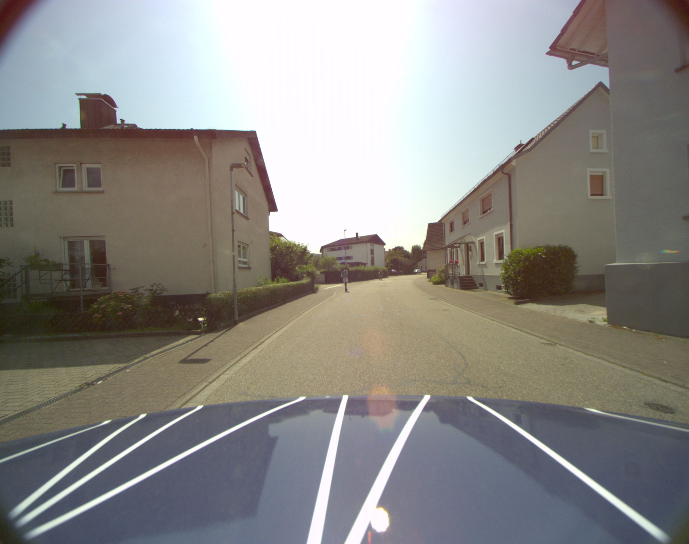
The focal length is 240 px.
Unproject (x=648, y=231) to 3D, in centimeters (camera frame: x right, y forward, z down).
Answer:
(614, 491, -88)

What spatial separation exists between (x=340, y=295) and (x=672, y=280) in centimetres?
1376

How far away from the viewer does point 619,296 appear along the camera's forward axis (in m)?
5.32

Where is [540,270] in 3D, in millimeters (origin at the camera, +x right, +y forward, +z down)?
(7421, 9233, -152)

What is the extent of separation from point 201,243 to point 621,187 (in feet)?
41.8

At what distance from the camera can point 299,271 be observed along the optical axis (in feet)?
78.0

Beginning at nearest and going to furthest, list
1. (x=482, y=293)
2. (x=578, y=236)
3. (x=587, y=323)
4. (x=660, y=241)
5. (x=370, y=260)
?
1. (x=660, y=241)
2. (x=587, y=323)
3. (x=578, y=236)
4. (x=482, y=293)
5. (x=370, y=260)

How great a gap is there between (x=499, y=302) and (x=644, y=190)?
19.5ft

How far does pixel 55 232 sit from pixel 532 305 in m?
17.9

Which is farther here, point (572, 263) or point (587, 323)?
point (572, 263)

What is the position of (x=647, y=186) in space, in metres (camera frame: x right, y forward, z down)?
(6.13, 4.92, -1.80)

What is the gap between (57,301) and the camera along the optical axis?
8.91 metres

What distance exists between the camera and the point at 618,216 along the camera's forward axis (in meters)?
5.35

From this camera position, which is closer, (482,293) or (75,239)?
(75,239)

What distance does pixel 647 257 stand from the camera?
495 cm

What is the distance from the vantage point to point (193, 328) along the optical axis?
652 centimetres

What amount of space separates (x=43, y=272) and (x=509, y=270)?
658 inches

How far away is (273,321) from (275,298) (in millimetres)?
2721

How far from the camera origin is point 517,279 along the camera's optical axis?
31.8ft

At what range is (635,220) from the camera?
5095mm

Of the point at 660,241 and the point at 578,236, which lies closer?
the point at 660,241

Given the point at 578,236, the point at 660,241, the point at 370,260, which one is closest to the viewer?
the point at 660,241

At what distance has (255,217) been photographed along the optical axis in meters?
14.8
